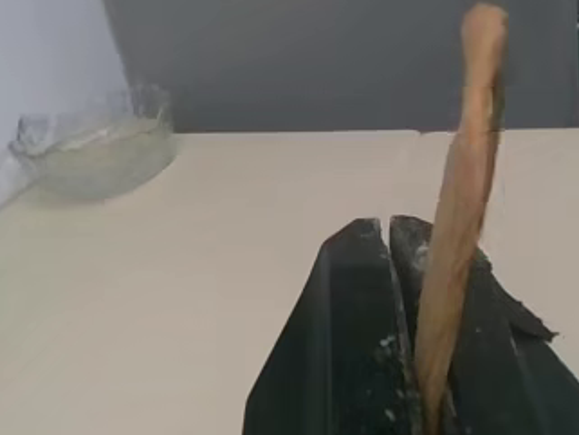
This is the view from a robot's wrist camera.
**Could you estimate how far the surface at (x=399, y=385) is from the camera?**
It's about 0.06 metres away.

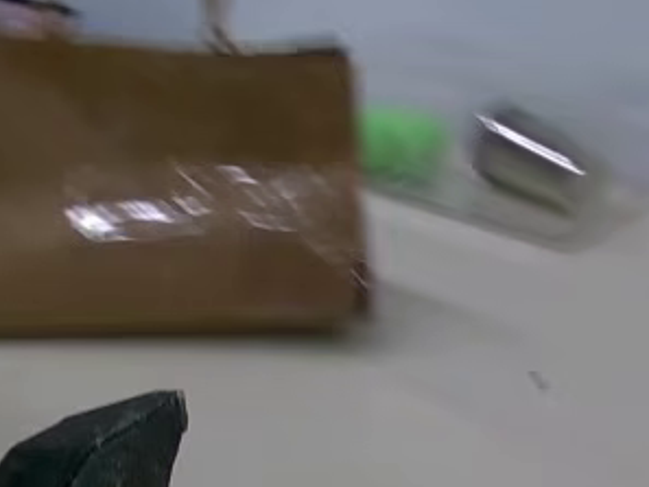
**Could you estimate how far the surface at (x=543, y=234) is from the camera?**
It's about 0.58 metres away.

